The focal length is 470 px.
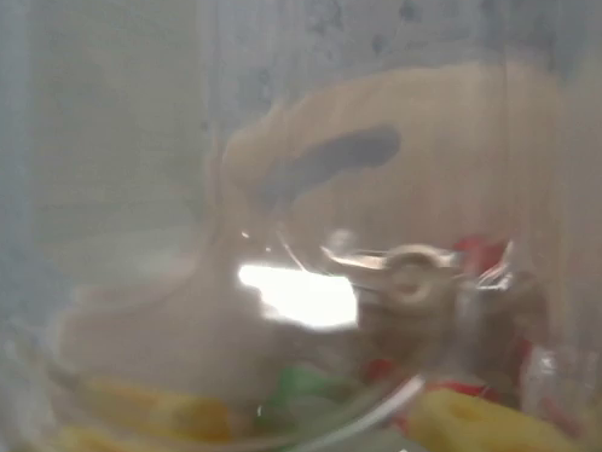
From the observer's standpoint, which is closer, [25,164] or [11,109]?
[11,109]

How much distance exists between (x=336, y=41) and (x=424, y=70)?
0.375ft

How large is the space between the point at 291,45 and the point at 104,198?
9.44 inches

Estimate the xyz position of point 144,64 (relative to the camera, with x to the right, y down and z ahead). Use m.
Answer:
(-0.108, -0.111, 0.326)

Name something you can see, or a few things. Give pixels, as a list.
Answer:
- clear plastic bottle (305, 185)

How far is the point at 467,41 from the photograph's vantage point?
296 millimetres

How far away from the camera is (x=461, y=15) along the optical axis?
28.4cm

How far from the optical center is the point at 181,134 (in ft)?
1.229

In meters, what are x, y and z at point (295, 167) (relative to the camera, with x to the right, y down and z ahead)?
(-0.003, -0.029, 0.232)

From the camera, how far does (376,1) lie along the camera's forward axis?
0.281 metres

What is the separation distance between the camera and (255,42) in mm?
308

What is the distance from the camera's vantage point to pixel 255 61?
0.318 m

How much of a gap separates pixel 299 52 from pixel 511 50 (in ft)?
0.446

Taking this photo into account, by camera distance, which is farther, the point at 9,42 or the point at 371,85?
the point at 9,42

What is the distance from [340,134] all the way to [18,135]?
0.298 m

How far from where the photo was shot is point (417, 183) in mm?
257

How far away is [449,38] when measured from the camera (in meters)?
0.296

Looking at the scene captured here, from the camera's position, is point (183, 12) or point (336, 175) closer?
point (336, 175)
